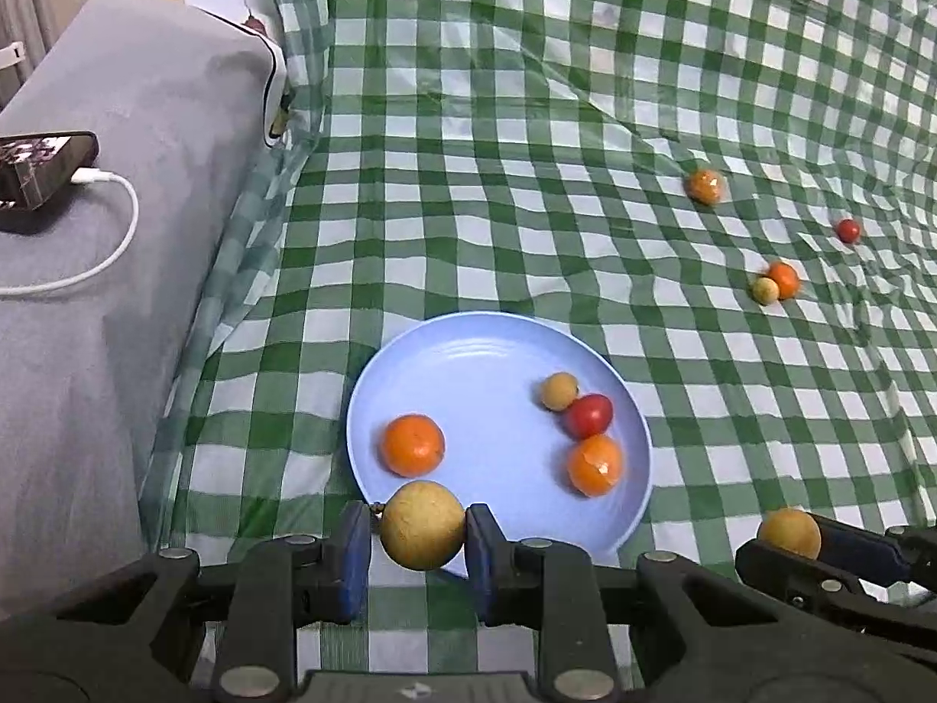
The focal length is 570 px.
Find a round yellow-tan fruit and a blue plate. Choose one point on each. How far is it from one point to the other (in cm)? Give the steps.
Round yellow-tan fruit: at (789, 528), depth ≈ 17.4 cm
Blue plate: at (467, 369), depth ≈ 39.7 cm
Difference in the image plane ≈ 12.2 cm
Depth difference = 39.7 - 17.4 = 22.3 cm
Distance = sqrt(difference in the image plane^2 + depth difference^2) = sqrt(12.2^2 + 22.3^2) = 25.4 cm
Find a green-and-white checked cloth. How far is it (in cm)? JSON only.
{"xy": [518, 52], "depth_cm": 55.8}
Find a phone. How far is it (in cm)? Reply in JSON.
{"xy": [0, 183], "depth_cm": 23.6}
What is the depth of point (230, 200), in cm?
41.9
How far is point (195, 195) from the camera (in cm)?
35.7
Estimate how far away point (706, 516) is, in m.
0.35
